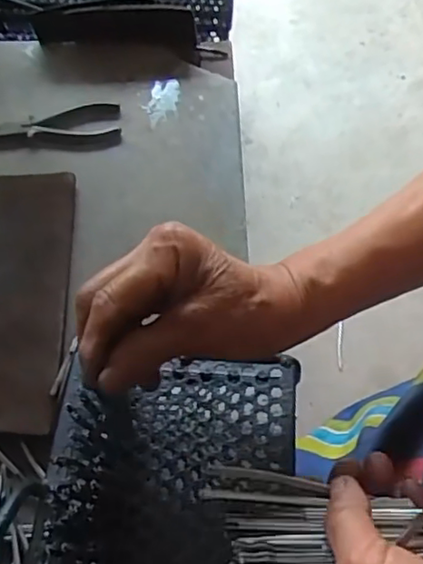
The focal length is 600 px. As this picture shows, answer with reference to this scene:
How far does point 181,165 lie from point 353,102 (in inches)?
33.74

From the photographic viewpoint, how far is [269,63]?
141.0 cm

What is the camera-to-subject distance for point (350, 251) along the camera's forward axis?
1.050 ft

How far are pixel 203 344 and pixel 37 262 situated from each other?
28.0 cm

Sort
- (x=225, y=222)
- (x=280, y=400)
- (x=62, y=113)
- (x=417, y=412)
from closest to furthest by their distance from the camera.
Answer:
1. (x=280, y=400)
2. (x=417, y=412)
3. (x=225, y=222)
4. (x=62, y=113)

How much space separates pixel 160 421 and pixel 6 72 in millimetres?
490

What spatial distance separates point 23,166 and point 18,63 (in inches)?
6.50

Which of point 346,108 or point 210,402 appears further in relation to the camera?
point 346,108

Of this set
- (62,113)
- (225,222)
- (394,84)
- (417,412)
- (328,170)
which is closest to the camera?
(417,412)

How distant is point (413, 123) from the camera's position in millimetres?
1253

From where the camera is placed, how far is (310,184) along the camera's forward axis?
120.8 cm

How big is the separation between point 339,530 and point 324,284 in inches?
4.51

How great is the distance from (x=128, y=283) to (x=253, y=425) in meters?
0.139

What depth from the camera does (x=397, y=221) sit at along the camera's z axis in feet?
1.063

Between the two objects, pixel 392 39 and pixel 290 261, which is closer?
pixel 290 261

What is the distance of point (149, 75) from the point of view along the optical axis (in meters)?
0.656

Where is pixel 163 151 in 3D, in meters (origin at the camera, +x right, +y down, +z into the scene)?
(-0.048, -0.133, 0.606)

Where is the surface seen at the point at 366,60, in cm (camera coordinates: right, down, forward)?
(36.1, -51.7, 139.3)

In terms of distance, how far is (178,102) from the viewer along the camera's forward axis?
63.0 centimetres

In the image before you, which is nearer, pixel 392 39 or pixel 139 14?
pixel 139 14

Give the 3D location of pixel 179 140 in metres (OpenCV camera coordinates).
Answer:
(-0.033, -0.146, 0.612)

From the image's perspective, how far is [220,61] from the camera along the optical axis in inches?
26.41

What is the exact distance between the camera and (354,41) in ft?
4.685
